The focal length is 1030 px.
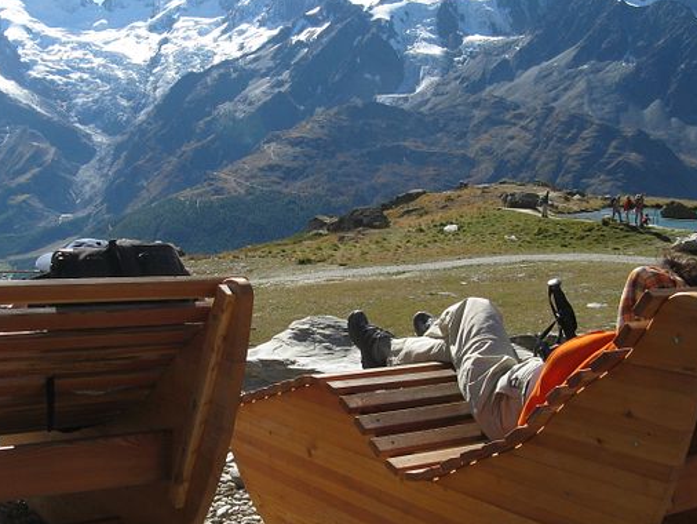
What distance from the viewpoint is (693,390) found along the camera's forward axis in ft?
16.2

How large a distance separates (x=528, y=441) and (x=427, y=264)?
114ft

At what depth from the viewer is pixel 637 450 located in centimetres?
517

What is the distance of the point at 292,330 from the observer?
1418cm

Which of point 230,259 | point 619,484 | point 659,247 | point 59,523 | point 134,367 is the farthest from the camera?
point 230,259

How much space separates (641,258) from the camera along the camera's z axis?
118 feet

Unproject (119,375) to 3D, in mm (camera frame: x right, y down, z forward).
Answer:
(-1391, 689, 6199)

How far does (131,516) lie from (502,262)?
31.9 meters

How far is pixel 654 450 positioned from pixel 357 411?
2.55m

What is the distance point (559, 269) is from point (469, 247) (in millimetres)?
14121

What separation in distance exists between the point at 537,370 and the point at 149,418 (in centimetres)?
257

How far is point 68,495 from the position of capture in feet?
24.1

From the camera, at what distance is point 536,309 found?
22038 millimetres

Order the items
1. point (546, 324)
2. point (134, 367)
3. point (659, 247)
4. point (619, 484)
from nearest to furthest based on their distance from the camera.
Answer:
point (619, 484) → point (134, 367) → point (546, 324) → point (659, 247)

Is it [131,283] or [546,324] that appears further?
[546,324]

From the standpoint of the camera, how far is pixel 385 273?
37257mm

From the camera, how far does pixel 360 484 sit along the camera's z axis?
23.1ft

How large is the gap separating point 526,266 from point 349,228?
3673 cm

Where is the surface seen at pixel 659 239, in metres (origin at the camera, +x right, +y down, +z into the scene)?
(13.51, -0.98, 45.71)

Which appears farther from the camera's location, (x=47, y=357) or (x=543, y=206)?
(x=543, y=206)

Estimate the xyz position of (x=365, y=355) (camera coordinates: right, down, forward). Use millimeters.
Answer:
(171, 932, 10347)

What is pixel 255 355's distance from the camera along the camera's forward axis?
13235 mm

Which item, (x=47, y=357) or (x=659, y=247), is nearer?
(x=47, y=357)
